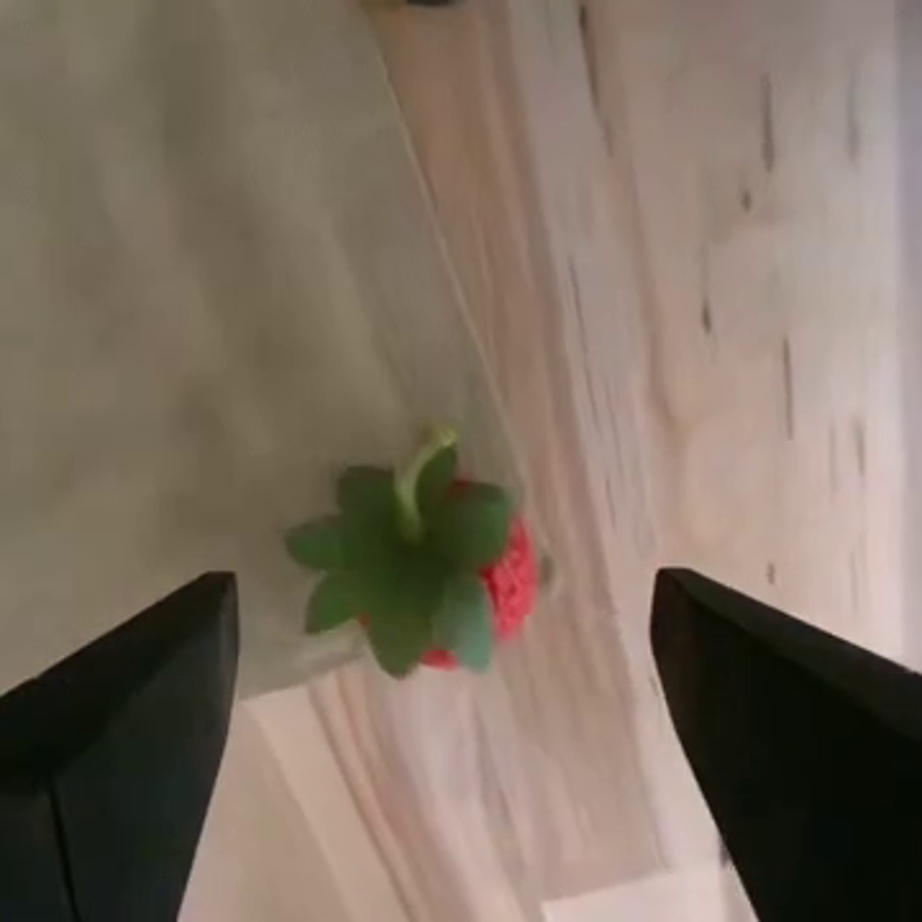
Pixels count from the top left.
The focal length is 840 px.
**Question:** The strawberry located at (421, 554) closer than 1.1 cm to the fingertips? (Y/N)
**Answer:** N

